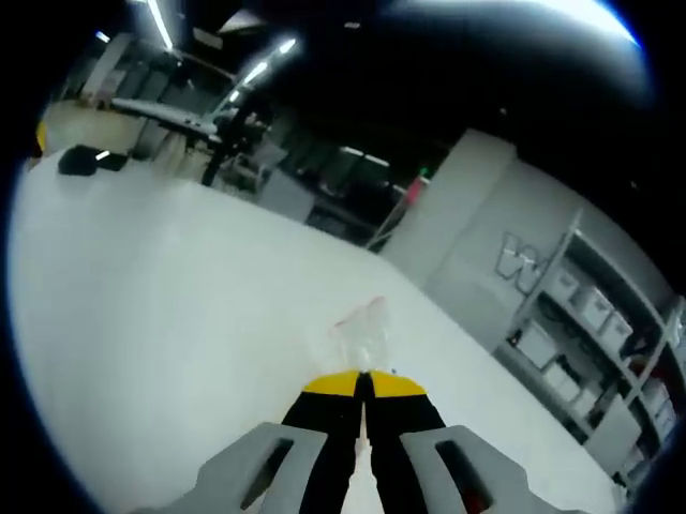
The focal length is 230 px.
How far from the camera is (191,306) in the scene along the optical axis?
0.170 metres

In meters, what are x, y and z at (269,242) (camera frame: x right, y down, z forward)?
(-0.177, -0.047, 0.424)

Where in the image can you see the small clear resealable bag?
[359,337]

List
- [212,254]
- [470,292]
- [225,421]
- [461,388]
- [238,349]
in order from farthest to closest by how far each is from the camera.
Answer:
[470,292], [461,388], [212,254], [238,349], [225,421]

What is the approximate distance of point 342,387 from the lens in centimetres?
9.2

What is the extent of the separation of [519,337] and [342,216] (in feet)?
7.784

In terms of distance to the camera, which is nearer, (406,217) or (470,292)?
(470,292)

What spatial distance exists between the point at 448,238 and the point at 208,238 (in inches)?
111.41

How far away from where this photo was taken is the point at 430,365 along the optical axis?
1.210 feet

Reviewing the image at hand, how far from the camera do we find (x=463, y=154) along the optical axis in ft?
8.660

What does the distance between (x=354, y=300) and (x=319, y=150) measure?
4.552 m

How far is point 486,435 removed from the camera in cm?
24.0

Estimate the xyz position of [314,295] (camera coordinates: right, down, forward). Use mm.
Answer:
(-70, 46, 354)

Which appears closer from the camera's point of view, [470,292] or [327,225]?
[470,292]

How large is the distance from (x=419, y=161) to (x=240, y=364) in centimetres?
379.6

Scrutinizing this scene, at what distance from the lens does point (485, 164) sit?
2.498 metres

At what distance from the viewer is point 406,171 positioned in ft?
11.231

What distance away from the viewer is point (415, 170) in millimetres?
3359
